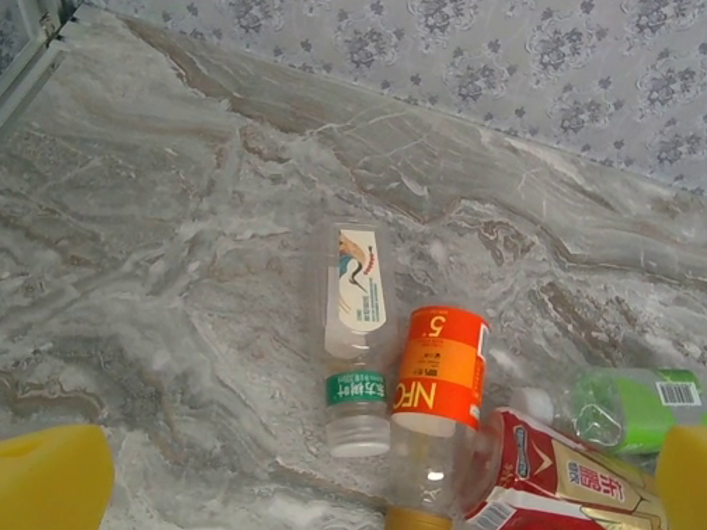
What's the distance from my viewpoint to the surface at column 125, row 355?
37.9 cm
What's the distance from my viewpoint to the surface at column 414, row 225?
48.5 cm
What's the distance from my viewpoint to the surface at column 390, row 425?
35.5 cm
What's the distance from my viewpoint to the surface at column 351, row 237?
39.1 cm
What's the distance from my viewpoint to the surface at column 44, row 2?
53.5 cm
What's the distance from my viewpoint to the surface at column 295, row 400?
38.8 cm
